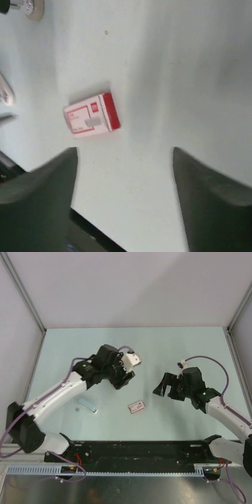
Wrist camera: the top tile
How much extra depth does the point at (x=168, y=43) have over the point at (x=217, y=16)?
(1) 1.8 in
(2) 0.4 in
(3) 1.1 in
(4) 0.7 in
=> 3
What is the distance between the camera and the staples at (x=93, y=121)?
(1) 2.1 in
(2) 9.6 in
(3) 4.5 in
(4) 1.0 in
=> 2
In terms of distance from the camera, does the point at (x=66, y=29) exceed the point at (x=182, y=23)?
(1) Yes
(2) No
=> 1
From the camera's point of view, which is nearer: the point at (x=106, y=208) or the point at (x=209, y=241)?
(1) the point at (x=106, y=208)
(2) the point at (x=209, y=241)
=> 2
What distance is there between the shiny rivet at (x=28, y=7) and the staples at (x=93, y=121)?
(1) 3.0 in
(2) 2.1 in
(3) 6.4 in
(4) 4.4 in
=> 3
